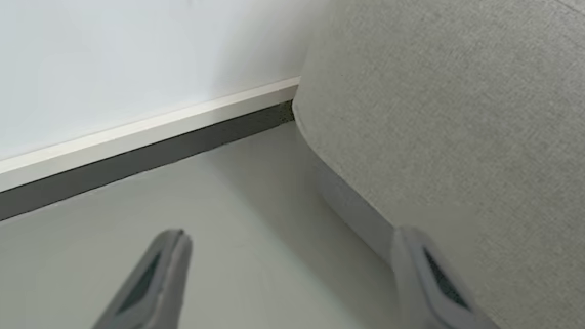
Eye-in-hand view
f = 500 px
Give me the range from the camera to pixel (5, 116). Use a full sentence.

From the viewpoint of this photo, pixel (5, 116) is 420 millimeters away.

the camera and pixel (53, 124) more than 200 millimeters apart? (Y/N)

Y

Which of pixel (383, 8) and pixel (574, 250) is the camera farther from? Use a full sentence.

Of pixel (383, 8) and pixel (574, 250), the one with the larger depth is pixel (383, 8).

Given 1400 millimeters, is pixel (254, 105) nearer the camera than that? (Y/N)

Y

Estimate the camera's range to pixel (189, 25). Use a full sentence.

The distance from the camera to pixel (189, 25) is 496 millimeters.

